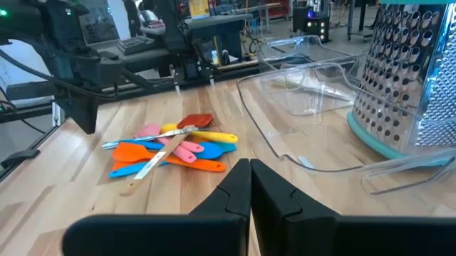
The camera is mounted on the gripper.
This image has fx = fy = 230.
Prompt: Would turning the camera left swing it away from or toward the pink utensil at (151,130)?
Response: toward

Prompt: Taking the gripper as zero, is the pink utensil at (151,130)'s sideways error toward the camera's left or right?
Response: left

